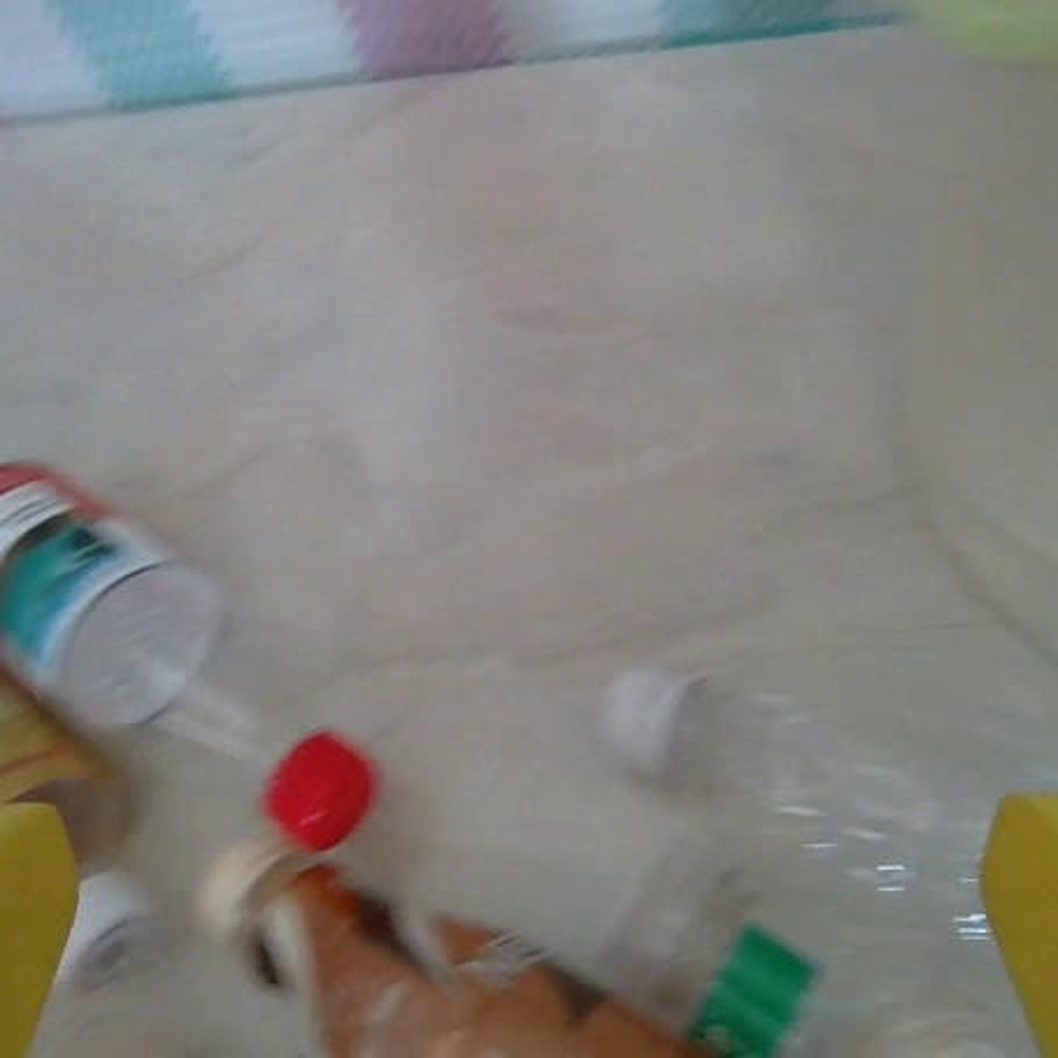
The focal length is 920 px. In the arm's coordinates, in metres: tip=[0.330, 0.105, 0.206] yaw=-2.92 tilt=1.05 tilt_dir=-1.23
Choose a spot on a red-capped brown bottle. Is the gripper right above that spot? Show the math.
Red-capped brown bottle: pixel (452, 966)
Going straight down, the gripper lands at: (653, 991)
Offset right in the picture ≈ -0.049 m
Offset up in the picture ≈ 0.006 m
Picture right, in the arm's axes = (cos(yaw), sin(yaw)) = (cos(-2.92), sin(-2.92)) = (-0.976, -0.220)
Picture up, in the arm's axes = (-sin(yaw), cos(yaw)) = (0.220, -0.976)
Move = offset right × picture right + offset up × picture up = -0.049 × (-0.976, -0.220) + 0.006 × (0.220, -0.976) = (0.049, 0.005) m
New position = tip + move = (0.330, 0.105) + (0.049, 0.005) = (0.379, 0.110) m
Distance to move = √(0.049² + 0.005²) = 0.049 m
Lined up (within 0.02 m)? 0.049 ≥ 0.02, so no
